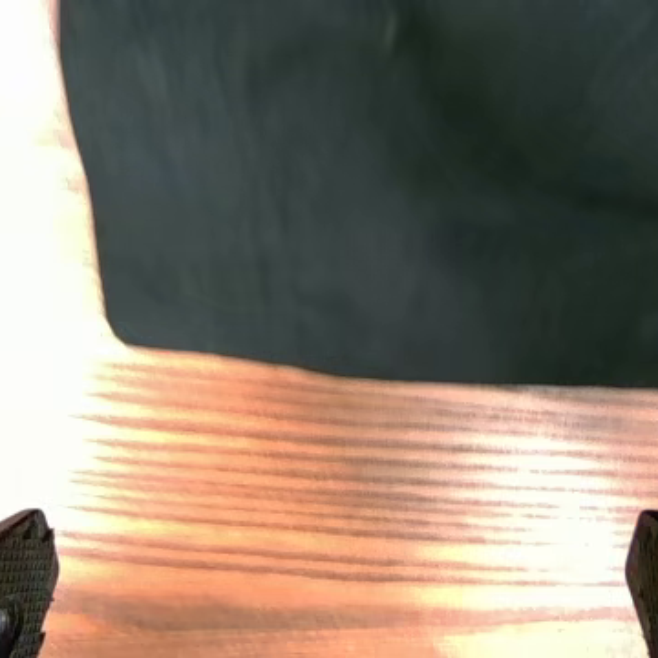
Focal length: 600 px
(1) How much up-down offset separates the black cloth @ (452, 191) from the TCP's approach line in the tool frame in millimeters? Return JSON. Positive means down.
Solution: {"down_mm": -27}
(2) Relative to the gripper, is the black cloth on the left? Return JSON.
Solution: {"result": false}
(3) Work out how far the black cloth is from the camera's viewpoint. Give it in millimeters. Return JSON.
Solution: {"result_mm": 197}
